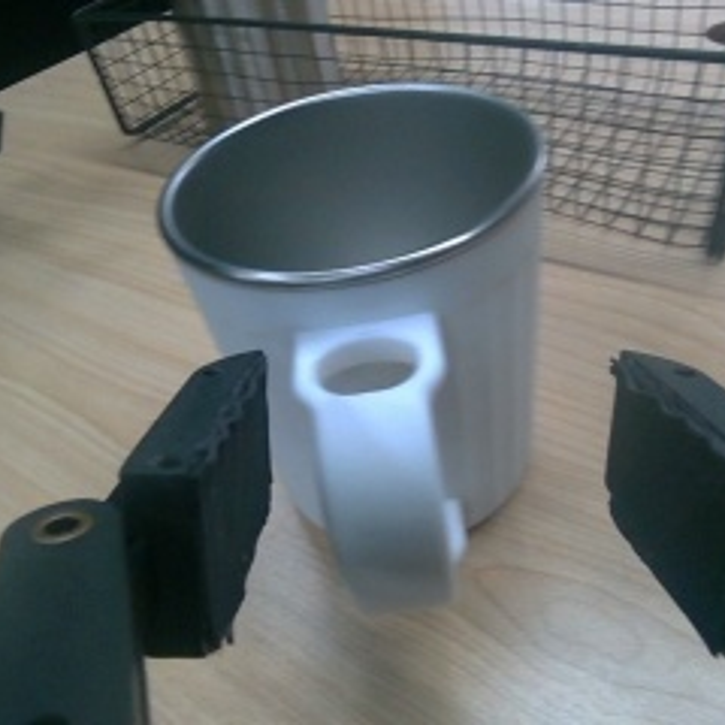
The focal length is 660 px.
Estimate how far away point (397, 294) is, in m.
0.120
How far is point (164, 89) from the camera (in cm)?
49.7
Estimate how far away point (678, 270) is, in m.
0.259
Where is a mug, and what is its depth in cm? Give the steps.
Pixel: (351, 206)
Edge pixels: (309, 97), (503, 503)
Span in pixels = sqrt((503 - 309)^2 + (503 - 97)^2) = 450 px
Real span: about 12.3 cm
Distance from the camera = focal length * real span / span in pixels = 660 * 12.3 / 450 = 18.0 cm
